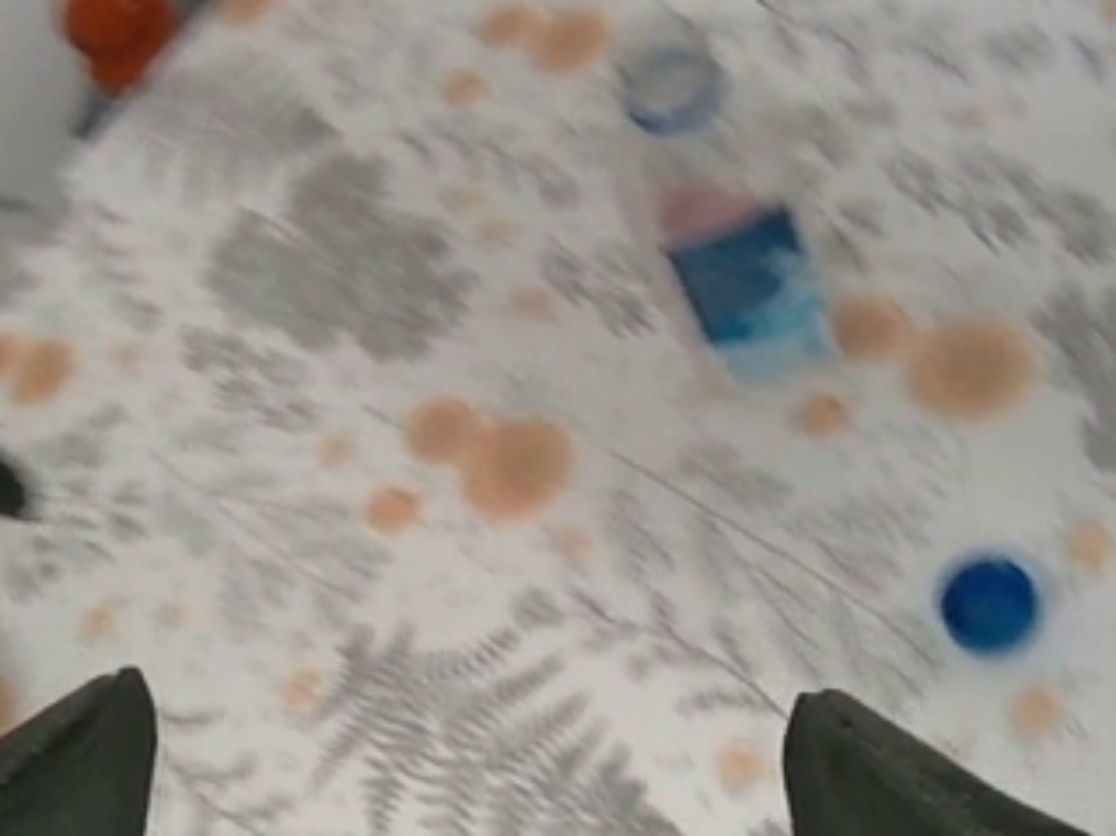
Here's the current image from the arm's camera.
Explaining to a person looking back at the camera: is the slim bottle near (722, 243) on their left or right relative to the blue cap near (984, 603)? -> right
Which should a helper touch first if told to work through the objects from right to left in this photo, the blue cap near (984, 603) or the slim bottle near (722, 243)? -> the blue cap
